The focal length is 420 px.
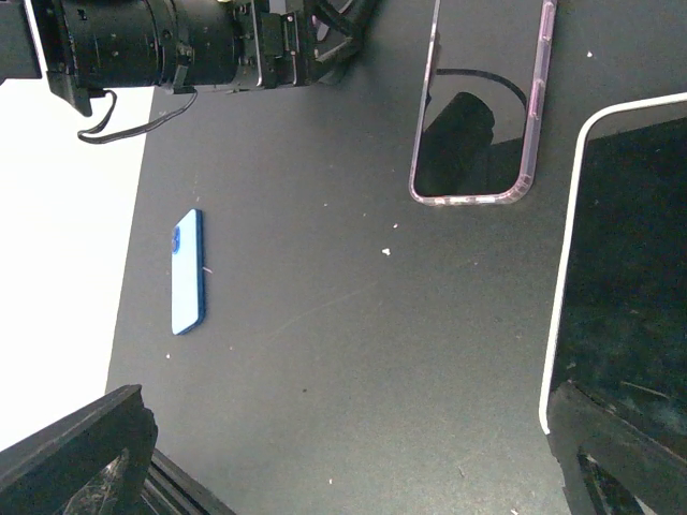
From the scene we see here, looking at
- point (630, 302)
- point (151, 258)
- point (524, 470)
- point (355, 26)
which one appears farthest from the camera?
point (151, 258)

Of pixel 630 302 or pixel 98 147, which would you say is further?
pixel 98 147

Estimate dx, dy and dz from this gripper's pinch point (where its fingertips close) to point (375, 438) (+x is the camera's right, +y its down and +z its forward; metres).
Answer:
(0.020, 0.080, 0.169)

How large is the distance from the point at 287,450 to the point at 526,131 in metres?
0.28

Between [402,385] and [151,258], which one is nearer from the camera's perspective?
[402,385]

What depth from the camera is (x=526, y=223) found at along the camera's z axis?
0.21 m

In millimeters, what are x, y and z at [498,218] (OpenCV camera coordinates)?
(86, -22, 227)

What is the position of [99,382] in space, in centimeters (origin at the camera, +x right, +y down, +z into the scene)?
(-42.7, 22.0, 74.1)

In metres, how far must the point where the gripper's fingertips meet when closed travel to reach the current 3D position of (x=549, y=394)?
0.13

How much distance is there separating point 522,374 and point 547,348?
0.02 meters

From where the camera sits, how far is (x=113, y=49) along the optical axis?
0.24 metres

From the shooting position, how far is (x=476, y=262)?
9.15 inches

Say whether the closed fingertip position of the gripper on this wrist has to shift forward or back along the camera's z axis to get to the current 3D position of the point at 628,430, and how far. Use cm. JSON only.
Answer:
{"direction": "back", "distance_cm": 2.7}

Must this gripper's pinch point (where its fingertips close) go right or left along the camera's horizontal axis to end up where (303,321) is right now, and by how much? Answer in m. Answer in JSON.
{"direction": "left", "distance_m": 0.031}

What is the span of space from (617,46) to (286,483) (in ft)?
1.13

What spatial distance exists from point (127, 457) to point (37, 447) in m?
0.02

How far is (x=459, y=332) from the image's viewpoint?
0.764 ft

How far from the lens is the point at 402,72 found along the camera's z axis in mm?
299

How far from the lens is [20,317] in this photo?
66.9 centimetres

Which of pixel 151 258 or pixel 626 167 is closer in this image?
pixel 626 167

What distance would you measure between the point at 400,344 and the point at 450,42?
0.19 meters

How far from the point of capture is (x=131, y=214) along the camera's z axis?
784 millimetres

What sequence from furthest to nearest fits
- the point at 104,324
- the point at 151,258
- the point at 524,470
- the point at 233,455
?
1. the point at 104,324
2. the point at 151,258
3. the point at 233,455
4. the point at 524,470

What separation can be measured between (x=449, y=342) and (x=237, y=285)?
0.25 meters

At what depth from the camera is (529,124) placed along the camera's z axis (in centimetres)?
21.3

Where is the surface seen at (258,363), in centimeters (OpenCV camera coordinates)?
(-7.2, 9.3, 37.4)

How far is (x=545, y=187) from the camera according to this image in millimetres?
211
